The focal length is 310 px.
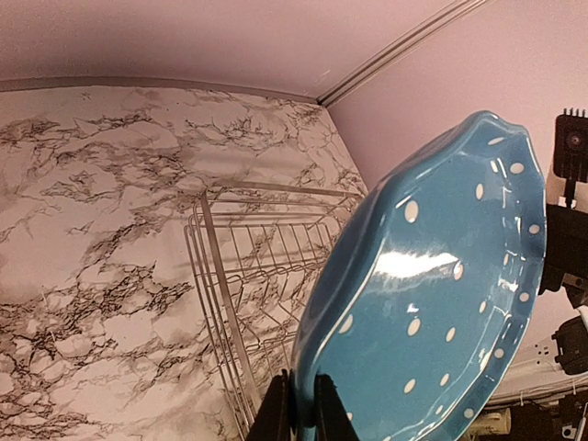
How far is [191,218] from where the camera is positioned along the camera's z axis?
0.402m

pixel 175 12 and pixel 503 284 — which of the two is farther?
pixel 175 12

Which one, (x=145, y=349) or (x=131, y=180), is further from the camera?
(x=131, y=180)

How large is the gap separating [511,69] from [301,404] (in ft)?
2.595

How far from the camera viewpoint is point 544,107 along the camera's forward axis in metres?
0.514

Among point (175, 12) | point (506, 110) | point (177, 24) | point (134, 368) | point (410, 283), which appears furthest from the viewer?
point (506, 110)

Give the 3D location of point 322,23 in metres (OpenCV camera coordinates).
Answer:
(0.043, -0.391, 0.509)

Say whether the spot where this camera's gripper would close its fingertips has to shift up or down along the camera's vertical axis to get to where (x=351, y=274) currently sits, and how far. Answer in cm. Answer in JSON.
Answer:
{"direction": "up", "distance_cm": 4.2}

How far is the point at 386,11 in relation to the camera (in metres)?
0.533

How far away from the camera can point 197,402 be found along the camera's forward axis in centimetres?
30.8

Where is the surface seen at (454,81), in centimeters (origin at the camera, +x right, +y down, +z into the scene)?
(37.5, -35.3, 63.2)

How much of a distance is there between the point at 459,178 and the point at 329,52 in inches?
24.77

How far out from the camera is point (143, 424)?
0.255 meters

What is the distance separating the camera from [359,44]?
2.074 feet

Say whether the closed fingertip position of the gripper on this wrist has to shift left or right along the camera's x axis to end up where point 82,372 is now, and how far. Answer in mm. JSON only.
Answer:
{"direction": "left", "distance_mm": 219}

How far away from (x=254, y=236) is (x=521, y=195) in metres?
0.379

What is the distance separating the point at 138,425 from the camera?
9.86 inches

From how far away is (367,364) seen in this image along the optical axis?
0.112m

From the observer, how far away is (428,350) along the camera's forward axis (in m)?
0.134

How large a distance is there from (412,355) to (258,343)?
12.24 inches

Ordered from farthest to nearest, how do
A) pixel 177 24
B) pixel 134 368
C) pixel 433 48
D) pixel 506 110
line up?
pixel 433 48 → pixel 506 110 → pixel 177 24 → pixel 134 368

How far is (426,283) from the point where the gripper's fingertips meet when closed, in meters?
0.067

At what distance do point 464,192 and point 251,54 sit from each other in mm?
531

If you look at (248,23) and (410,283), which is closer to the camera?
(410,283)

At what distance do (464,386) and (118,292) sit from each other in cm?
33.6

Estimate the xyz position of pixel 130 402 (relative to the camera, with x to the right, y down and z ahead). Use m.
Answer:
(-0.178, 0.184, 0.256)

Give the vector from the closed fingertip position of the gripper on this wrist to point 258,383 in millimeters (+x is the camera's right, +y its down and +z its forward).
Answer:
(-56, 157, 286)
